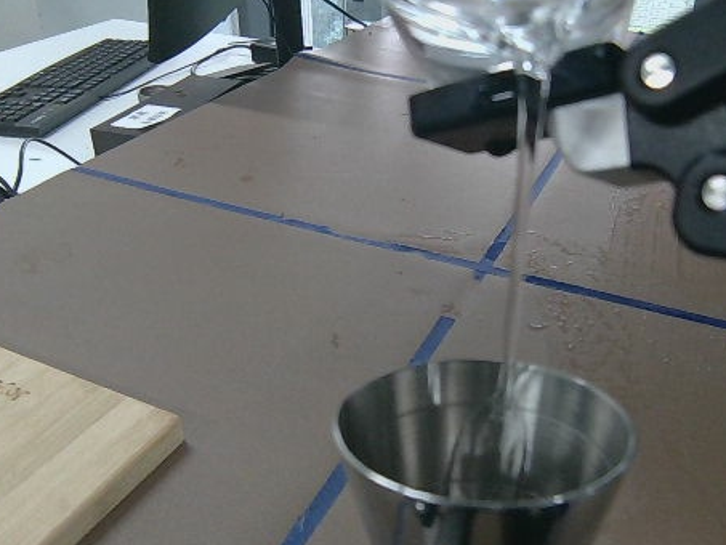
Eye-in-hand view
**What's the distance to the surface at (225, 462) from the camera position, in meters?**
0.388 m, roughly.

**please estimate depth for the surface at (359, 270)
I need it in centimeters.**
About 55.1 cm.

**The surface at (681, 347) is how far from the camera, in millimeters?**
About 466 mm from the camera.

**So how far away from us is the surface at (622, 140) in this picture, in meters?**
Looks like 0.130 m.

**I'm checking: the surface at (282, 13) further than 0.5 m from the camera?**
Yes

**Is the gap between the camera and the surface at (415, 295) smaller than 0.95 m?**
Yes

